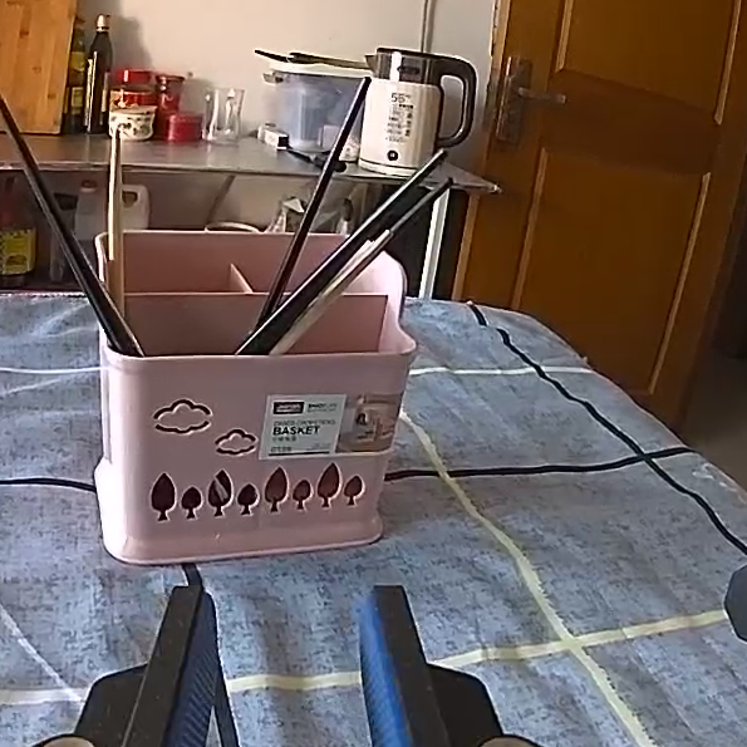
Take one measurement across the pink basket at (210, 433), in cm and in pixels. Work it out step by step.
Actual size ≈ 17.1 cm
Edge pixels: (249, 556), (262, 235)
Apparent size = √((262 − 249)² + (556 − 235)²) = 321 px
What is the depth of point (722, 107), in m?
1.578
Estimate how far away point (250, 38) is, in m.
1.611
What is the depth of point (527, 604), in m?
0.366
